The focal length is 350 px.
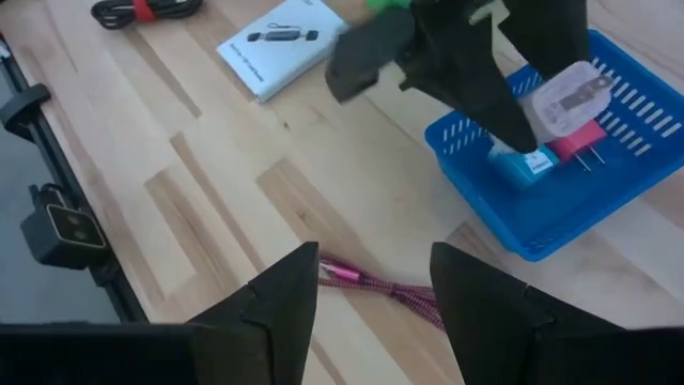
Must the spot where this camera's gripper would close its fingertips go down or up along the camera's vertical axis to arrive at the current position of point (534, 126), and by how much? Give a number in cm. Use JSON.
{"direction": "up", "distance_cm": 5.4}

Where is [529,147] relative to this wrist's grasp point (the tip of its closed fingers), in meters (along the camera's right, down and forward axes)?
(0.089, -0.044, 0.076)

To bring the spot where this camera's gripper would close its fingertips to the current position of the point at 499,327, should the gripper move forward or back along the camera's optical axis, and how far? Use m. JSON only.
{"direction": "back", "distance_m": 0.040}

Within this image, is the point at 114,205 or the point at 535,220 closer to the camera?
the point at 535,220

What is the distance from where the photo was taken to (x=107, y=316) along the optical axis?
0.991 feet

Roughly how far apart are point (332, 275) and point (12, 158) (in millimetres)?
388

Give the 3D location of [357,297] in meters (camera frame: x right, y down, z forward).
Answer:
(0.011, 0.082, 0.276)

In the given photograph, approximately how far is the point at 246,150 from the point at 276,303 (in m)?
0.289

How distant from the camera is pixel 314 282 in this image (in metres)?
0.096

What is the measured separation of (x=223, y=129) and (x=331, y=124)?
111 mm

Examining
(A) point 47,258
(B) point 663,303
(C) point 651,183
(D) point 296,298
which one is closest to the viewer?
(D) point 296,298

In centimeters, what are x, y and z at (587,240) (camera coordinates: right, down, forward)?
(18.6, 3.5, 26.4)

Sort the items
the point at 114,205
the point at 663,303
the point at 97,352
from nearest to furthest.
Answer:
the point at 97,352, the point at 663,303, the point at 114,205

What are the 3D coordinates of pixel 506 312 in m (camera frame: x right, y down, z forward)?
(0.031, 0.023, 0.067)

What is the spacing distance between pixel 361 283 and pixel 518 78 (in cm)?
19.9

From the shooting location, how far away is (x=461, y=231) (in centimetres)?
28.1

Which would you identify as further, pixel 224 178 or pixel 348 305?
pixel 224 178

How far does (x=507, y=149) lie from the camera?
254 millimetres

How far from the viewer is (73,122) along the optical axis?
38.3cm

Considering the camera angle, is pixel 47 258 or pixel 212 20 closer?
pixel 47 258

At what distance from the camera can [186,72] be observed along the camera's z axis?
0.381 metres

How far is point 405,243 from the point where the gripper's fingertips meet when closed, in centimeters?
18.1

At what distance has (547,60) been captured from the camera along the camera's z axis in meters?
0.196

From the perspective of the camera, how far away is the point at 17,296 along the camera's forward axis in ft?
1.065

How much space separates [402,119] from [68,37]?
0.433 metres

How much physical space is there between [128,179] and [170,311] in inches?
5.64

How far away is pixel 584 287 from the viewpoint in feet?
0.832
